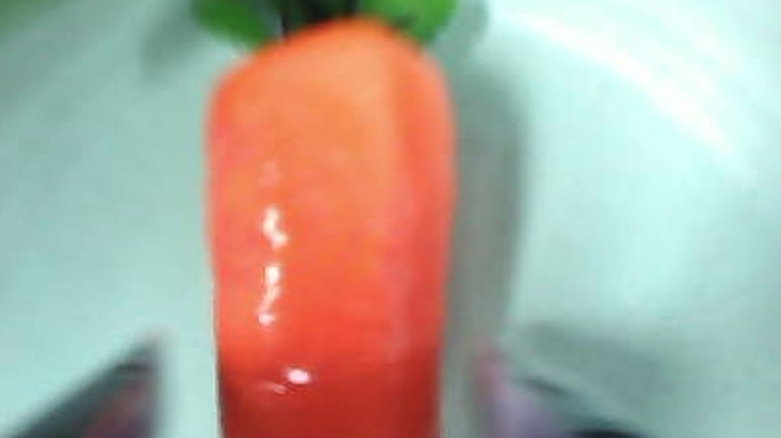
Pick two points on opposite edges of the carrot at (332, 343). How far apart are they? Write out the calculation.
Real size ≈ 3.1 cm
Edges: (217, 343), (440, 343)
Size in pixels = 440 − 217 = 223 px
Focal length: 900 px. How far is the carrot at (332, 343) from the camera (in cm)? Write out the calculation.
Distance = focal length × real size ÷ size in pixels = 900 × 3.1 ÷ 223 = 12.5 cm
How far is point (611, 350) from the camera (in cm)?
14.6
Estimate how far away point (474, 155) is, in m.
0.16
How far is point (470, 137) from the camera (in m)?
0.16
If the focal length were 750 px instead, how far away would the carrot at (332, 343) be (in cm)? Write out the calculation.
Distance = focal length × real size ÷ size in pixels = 750 × 3.1 ÷ 223 = 10.4 cm
